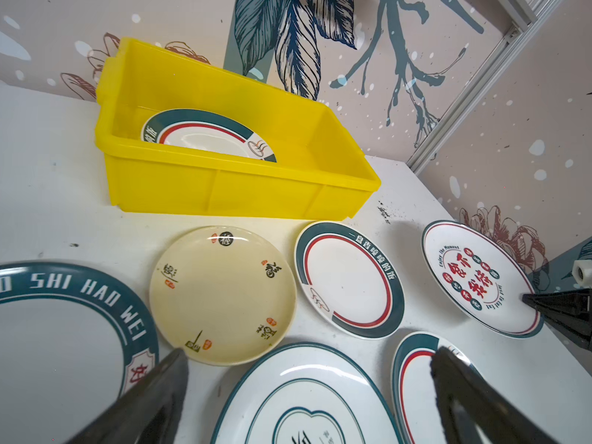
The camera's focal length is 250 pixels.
**Question:** Determine whether point (360, 24) is located at a distance greater than 9 inches from the camera.
a) No
b) Yes
**Answer:** b

**Question:** Find the distance between point (309, 393) and the camera.
a) 3.1 inches
b) 9.7 inches
c) 5.5 inches
d) 1.8 inches
**Answer:** b

**Question:** Under 8 inches from the camera, point (323, 302)?
a) Yes
b) No
**Answer:** b

**Question:** Range to point (329, 177)?
a) 13.6 inches
b) 27.9 inches
c) 57.0 inches
**Answer:** a

**Question:** What is the depth value of point (537, 184)?
a) 4.9 inches
b) 46.9 inches
c) 22.1 inches
d) 10.5 inches
**Answer:** c

**Question:** Point (268, 58) closer than point (359, 281)?
a) No
b) Yes
**Answer:** a

